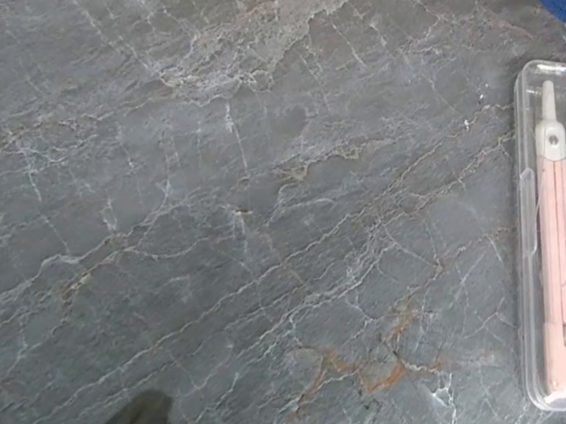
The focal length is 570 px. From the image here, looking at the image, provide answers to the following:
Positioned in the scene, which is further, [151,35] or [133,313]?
[151,35]

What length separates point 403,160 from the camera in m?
0.245

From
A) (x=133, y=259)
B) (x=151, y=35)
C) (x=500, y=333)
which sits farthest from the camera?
(x=151, y=35)

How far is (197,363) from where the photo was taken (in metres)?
0.231

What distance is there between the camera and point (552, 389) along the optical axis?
0.673 feet

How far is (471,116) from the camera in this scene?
0.247 meters

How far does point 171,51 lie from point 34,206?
75mm

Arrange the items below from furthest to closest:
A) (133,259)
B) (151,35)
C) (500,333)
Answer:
(151,35), (133,259), (500,333)

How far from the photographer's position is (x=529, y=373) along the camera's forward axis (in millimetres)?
209

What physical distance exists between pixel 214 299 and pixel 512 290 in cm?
11.5

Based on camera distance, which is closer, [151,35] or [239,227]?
[239,227]

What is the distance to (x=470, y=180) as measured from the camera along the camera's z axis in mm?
240

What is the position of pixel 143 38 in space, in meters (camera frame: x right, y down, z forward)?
(-0.058, -0.072, 0.269)

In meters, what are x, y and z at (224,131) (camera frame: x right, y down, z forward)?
(-0.022, -0.033, 0.255)

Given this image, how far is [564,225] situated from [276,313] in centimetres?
12.0

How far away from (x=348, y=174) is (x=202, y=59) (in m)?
0.081

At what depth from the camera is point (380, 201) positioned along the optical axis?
0.241 meters

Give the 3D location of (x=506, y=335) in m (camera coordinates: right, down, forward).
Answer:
(0.088, 0.047, 0.223)

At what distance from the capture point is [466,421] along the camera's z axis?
0.216 metres

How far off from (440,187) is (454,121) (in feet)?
0.101

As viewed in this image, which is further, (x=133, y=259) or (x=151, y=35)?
(x=151, y=35)

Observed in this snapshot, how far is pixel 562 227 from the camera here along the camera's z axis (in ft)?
0.732

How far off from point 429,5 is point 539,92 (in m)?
0.070
